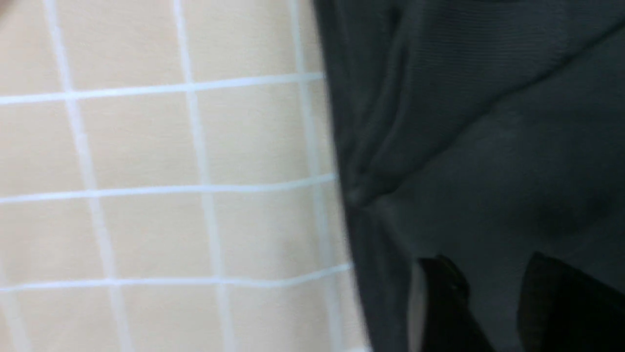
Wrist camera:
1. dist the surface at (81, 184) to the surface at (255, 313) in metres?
0.090 m
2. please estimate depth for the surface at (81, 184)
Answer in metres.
0.183 m
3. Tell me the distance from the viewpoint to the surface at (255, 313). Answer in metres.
0.193 m
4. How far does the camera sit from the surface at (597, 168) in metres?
0.165 m
